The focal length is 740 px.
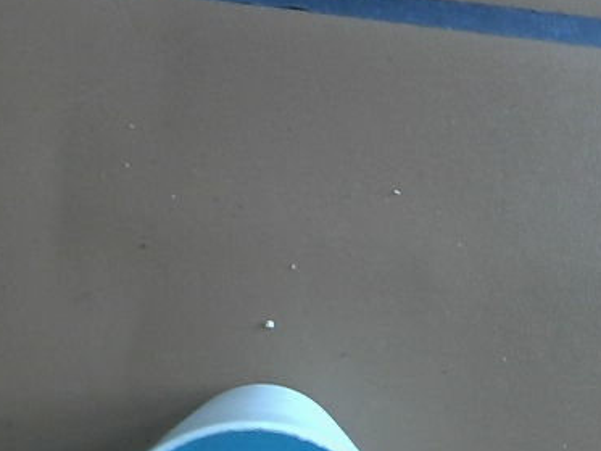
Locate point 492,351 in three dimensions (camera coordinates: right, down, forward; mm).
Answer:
(64, 42, 253)

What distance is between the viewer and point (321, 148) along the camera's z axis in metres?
0.250

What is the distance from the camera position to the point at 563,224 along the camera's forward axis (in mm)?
253

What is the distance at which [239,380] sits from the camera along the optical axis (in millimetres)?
251

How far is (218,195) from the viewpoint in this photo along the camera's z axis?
24.9cm

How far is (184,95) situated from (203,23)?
2.5cm

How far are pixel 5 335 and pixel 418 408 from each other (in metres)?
0.139

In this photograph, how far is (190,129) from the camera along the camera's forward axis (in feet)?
0.814

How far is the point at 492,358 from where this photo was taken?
25.3 cm

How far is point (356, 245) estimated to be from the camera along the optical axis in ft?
0.823

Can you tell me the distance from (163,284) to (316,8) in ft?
0.348

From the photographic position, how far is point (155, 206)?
249mm

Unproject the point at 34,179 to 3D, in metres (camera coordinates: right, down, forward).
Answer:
(-0.089, -0.015, 0.247)

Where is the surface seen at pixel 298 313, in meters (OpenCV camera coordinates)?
(-0.001, 0.029, 0.251)

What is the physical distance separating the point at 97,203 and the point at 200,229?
0.117 feet

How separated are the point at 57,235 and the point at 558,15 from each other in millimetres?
185

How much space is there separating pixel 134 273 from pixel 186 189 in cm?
3.3

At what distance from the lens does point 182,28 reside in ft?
0.811
